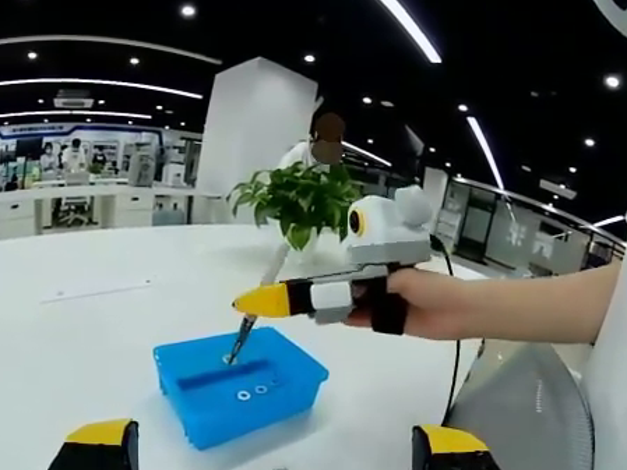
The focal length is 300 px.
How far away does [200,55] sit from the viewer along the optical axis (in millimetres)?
3121

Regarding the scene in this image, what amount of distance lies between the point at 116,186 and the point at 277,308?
100.79 inches

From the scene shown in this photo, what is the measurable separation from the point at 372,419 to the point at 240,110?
3.06 meters

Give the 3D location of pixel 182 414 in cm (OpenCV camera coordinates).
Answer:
(-11.1, 15.3, 20.0)

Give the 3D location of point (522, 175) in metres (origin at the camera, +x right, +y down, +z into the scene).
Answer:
(3.776, -1.236, 4.287)

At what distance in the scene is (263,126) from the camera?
9.468ft

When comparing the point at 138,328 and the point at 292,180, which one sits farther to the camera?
the point at 292,180

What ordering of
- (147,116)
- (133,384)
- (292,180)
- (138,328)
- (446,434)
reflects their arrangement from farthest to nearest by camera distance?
1. (147,116)
2. (292,180)
3. (138,328)
4. (133,384)
5. (446,434)

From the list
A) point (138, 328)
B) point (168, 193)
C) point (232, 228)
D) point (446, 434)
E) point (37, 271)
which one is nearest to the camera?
point (446, 434)

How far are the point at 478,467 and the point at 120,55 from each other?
15.342 ft

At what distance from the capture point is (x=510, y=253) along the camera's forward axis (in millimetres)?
4567

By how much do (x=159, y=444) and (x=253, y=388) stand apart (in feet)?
0.46

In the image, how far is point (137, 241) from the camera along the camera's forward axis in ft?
2.69

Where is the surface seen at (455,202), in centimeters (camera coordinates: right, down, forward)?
(270.6, -68.6, 515.3)

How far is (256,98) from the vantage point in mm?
2764

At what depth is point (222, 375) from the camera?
321 millimetres

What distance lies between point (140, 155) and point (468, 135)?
4.48m

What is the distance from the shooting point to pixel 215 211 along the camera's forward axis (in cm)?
306.7

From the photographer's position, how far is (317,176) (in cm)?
84.1

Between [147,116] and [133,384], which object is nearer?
[133,384]

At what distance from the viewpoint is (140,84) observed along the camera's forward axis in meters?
3.61

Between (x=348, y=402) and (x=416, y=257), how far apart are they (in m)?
0.21
